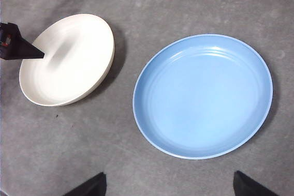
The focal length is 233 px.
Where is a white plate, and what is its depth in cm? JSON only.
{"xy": [67, 56], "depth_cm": 46.1}
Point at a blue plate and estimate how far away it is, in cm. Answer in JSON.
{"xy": [203, 95], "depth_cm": 35.6}
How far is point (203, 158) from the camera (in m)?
0.306
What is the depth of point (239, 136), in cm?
31.1
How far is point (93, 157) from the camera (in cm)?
37.2
